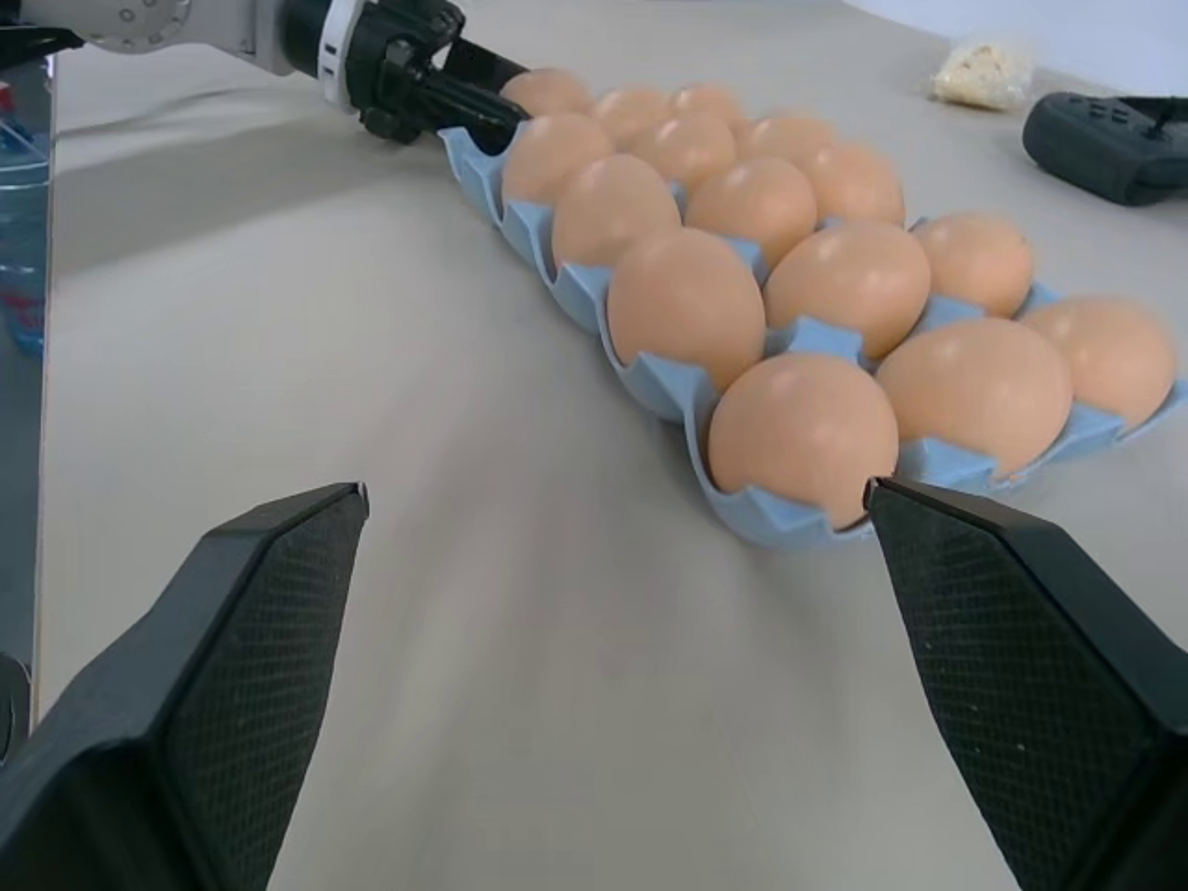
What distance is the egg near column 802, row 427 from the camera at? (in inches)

6.1 in

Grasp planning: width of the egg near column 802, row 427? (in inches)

1.6 in

